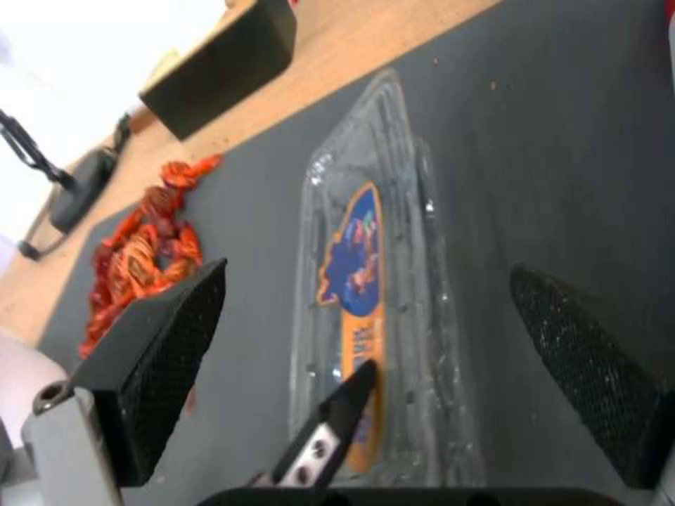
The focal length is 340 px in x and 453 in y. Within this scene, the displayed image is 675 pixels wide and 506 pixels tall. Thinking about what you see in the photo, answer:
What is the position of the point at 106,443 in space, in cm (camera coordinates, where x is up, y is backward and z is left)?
(-2.8, -6.9, 4.7)

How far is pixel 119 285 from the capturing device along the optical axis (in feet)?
1.34

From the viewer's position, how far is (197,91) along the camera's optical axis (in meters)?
0.50

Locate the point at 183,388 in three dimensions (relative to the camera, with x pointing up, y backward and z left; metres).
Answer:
(-0.026, -0.091, 0.041)

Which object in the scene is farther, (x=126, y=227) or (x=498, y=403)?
(x=126, y=227)

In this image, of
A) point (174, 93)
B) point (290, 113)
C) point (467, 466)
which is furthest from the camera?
point (174, 93)

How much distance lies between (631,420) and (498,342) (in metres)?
0.13

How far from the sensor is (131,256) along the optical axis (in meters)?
0.40

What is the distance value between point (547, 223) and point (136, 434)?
0.749 ft

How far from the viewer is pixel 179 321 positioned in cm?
8.8

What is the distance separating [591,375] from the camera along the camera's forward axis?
0.274 feet

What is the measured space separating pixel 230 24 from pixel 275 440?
0.40 metres

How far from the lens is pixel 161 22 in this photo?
60.2 cm

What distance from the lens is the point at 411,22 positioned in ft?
1.25

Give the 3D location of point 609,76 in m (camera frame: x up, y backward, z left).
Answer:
(0.094, -0.235, -0.188)

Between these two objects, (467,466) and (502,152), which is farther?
(502,152)

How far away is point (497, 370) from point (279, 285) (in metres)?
0.18

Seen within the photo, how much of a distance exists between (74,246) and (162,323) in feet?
2.20

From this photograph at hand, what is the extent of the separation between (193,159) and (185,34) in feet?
0.43

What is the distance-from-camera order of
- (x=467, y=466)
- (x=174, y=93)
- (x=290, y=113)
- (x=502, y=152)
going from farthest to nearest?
(x=174, y=93) > (x=290, y=113) > (x=502, y=152) > (x=467, y=466)

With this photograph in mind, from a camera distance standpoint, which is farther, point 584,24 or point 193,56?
point 193,56

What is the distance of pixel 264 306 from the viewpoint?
0.993 ft

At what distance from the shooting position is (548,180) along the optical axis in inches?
8.86
